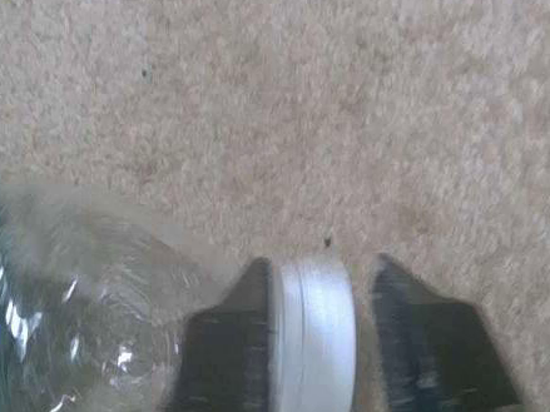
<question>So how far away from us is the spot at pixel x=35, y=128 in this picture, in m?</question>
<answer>0.201</answer>
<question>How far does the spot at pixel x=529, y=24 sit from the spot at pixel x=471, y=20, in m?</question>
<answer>0.017</answer>
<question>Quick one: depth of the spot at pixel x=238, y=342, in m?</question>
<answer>0.104</answer>
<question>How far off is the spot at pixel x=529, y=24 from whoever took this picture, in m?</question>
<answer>0.190</answer>
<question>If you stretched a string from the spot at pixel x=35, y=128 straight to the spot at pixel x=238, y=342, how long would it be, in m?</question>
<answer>0.126</answer>
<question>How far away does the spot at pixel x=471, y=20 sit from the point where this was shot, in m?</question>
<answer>0.192</answer>
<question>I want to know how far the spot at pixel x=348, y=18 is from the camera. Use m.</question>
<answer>0.196</answer>
